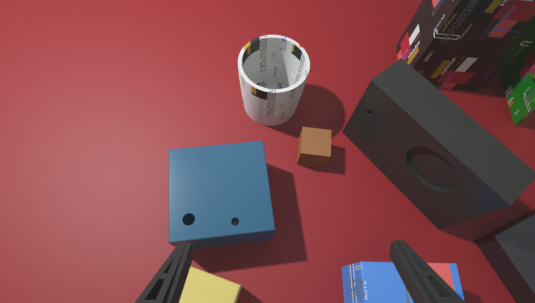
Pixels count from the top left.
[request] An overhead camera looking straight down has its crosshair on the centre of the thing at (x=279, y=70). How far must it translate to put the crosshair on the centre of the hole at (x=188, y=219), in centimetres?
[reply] 15.0
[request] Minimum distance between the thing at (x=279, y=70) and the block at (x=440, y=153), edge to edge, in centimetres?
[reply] 5.0
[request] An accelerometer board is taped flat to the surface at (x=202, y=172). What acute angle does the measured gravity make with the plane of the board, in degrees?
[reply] 90
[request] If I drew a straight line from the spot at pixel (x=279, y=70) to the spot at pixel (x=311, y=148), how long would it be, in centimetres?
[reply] 9.5
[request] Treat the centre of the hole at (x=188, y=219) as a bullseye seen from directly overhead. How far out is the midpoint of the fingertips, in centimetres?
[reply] 7.4
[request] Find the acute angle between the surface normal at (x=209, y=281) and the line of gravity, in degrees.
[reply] 0
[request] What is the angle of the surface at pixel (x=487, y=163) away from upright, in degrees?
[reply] 90
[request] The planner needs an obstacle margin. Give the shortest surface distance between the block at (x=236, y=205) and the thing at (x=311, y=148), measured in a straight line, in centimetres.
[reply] 3.4
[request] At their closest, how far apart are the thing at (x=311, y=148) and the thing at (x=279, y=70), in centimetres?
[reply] 2.2
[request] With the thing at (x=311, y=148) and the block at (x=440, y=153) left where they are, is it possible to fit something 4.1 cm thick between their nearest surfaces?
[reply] No.
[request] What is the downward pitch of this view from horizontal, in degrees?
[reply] 66
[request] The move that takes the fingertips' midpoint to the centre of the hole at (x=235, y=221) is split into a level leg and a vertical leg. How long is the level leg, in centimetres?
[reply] 4.4
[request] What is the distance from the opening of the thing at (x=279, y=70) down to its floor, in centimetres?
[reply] 6.0
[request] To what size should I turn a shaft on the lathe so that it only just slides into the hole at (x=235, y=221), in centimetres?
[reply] 0.6
